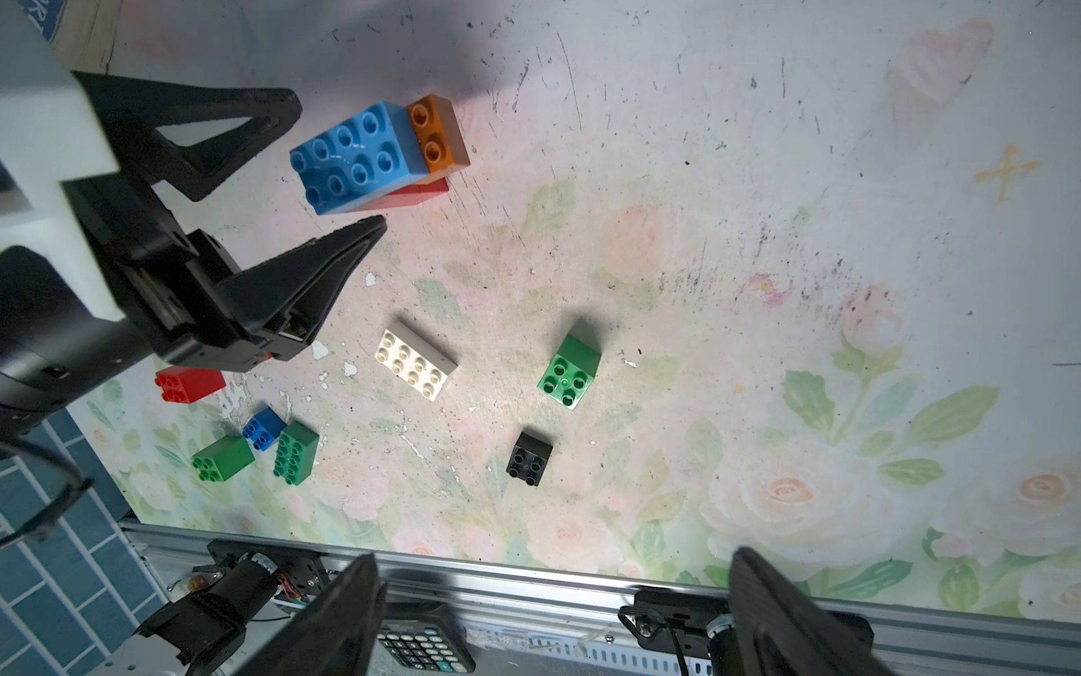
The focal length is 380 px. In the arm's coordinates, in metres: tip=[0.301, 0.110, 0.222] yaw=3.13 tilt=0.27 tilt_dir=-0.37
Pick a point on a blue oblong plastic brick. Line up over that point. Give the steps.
Blue oblong plastic brick: pixel (362, 160)
Where the gripper would land: (619, 316)
Offset right in the picture ≈ -0.127 m
Offset up in the picture ≈ 0.096 m
Picture right, in the arm's axes = (cos(yaw), sin(yaw)) = (cos(3.13), sin(3.13)) = (-1.000, 0.012)
Picture up, in the arm's axes = (-sin(yaw), cos(yaw)) = (-0.012, -1.000)
Move = offset right × picture right + offset up × picture up = -0.127 × (-1.000, 0.012) + 0.096 × (-0.012, -1.000) = (0.126, -0.098) m
New position = tip + move = (0.301, 0.110) + (0.126, -0.098) = (0.427, 0.012) m
Length of the move = √(0.126² + (-0.098)²) = 0.160 m
Lined up to begin with (within 0.02 m)? 0.160 ≥ 0.02, so no
